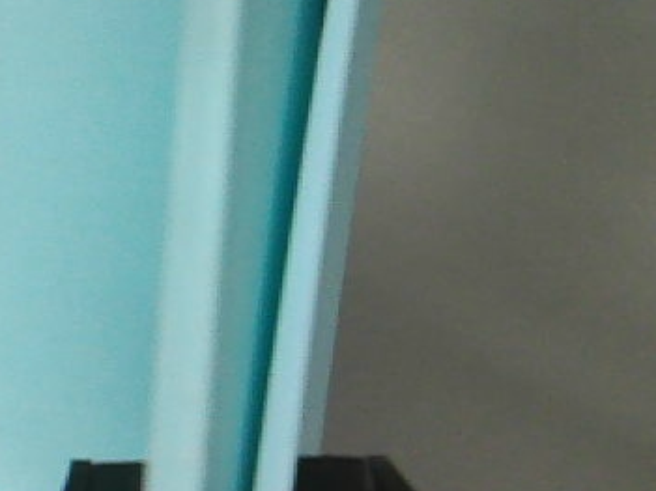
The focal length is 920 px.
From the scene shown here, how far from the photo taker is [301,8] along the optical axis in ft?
0.39

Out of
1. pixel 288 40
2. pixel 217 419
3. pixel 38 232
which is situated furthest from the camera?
pixel 38 232

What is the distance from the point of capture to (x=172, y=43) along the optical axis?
0.20 meters

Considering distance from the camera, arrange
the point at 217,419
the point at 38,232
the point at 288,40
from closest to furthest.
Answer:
the point at 217,419 < the point at 288,40 < the point at 38,232

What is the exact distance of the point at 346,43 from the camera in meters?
0.12

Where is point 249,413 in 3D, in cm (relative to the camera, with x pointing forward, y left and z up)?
(10.2, 0.9, -1.9)

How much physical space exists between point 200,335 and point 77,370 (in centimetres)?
12.5

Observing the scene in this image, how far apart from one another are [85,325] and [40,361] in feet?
0.04

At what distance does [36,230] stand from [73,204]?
0.034ft

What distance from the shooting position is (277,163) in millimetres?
116

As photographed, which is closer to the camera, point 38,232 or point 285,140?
point 285,140

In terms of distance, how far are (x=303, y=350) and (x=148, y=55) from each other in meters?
0.11

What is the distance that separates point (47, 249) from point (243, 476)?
123 mm

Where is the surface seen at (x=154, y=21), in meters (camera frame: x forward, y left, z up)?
(0.195, 0.037, 0.048)

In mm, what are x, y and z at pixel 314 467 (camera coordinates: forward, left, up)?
(106, 1, -26)

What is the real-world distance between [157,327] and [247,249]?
110 millimetres

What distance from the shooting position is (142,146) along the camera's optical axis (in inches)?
8.00

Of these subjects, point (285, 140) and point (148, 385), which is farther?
point (148, 385)

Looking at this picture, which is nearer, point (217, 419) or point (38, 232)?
point (217, 419)

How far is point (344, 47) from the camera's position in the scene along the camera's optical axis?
0.399 feet

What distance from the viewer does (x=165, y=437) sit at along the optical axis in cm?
8.9

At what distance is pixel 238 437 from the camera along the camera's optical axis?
9.7cm

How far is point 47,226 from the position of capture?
20.4 centimetres
